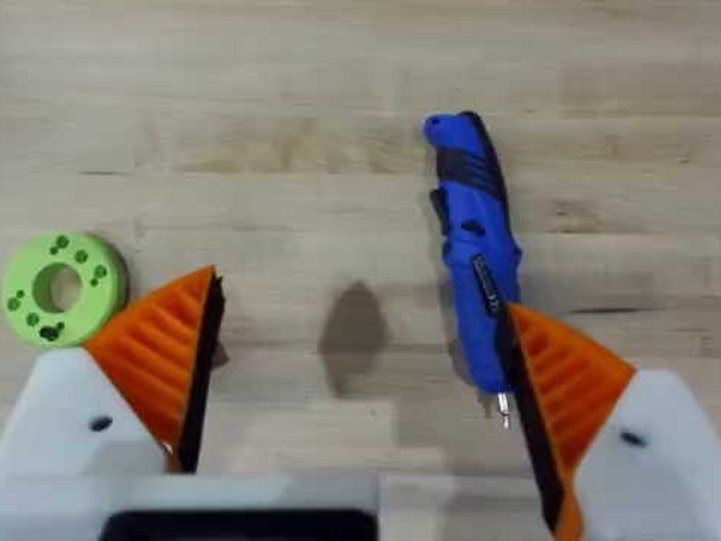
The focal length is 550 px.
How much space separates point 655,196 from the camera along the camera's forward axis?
16.33 inches

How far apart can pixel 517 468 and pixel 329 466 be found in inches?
5.45

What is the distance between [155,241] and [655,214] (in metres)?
0.386

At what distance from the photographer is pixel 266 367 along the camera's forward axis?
0.420 m

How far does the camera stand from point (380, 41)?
0.438 meters

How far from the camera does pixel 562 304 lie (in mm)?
412

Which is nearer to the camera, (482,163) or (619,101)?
(482,163)

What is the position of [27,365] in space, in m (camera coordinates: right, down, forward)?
(-0.257, 0.074, 0.430)

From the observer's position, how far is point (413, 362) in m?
0.415

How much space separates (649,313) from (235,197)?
0.329 m

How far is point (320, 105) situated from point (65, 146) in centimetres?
20.8

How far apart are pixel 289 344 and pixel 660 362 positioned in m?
0.277

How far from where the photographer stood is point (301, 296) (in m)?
0.424

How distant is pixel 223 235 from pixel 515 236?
227 mm

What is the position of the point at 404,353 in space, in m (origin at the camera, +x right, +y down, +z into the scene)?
(0.034, 0.063, 0.416)

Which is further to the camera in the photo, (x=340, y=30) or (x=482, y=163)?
(x=340, y=30)

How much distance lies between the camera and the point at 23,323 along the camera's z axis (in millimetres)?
412

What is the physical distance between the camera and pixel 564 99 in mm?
426

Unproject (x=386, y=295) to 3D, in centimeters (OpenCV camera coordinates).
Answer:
(2.0, 1.9, 42.0)

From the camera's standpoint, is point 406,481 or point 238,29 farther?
point 238,29

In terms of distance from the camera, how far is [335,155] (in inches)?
17.01
